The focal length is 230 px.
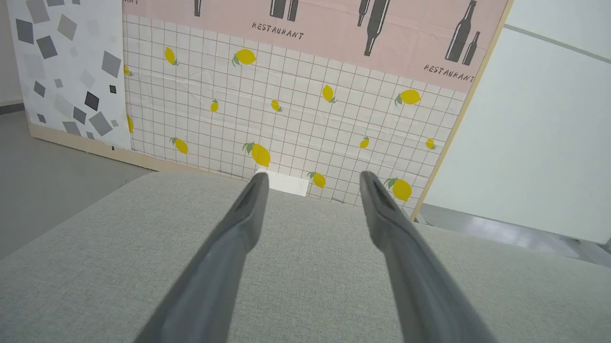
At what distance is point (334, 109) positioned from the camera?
32.69 inches

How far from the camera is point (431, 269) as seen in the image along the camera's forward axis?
63mm

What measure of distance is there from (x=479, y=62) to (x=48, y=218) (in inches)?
57.15

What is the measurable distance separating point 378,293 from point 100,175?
1137mm

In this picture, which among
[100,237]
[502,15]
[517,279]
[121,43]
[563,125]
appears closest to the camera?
[100,237]

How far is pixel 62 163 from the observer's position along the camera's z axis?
0.940 metres

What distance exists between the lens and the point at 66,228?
27.7 cm

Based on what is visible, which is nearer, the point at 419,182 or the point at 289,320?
the point at 289,320

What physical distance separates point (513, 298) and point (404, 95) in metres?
0.648

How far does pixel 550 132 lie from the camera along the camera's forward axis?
0.939 metres

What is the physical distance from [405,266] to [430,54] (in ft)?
2.812

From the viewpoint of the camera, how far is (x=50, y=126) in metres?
0.990

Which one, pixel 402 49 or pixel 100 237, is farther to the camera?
pixel 402 49

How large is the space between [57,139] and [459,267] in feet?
5.072

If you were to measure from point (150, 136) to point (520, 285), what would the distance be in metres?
1.183

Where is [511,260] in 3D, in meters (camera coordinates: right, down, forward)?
(0.358, 0.169, 0.382)

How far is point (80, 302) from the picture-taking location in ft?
0.641

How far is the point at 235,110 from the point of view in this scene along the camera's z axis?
2.852ft

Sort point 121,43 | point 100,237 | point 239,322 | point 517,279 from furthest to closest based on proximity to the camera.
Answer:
point 121,43 → point 517,279 → point 100,237 → point 239,322

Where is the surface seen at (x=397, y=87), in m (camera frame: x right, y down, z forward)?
(0.315, -0.254, 0.782)

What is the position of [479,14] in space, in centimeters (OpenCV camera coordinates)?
(53.5, -45.3, 68.2)

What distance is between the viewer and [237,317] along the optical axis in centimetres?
20.9

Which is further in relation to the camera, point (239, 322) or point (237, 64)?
point (237, 64)
